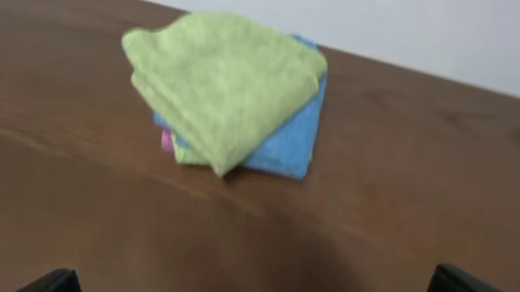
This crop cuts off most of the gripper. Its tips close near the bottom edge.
Question: Along the approach direction, how far is the fuzzy green fabric at (225, 77) past the fingertips? Measure in mm. Answer in a sentence.
Answer: In the gripper's forward direction, the gap from the tips to the fuzzy green fabric at (225, 77) measures 304 millimetres.

Question: need to line the fingers up with the fuzzy green fabric at (225, 77), which way, left or right? Answer in a sentence.
Answer: Relative to the gripper, the fuzzy green fabric at (225, 77) is on the left.

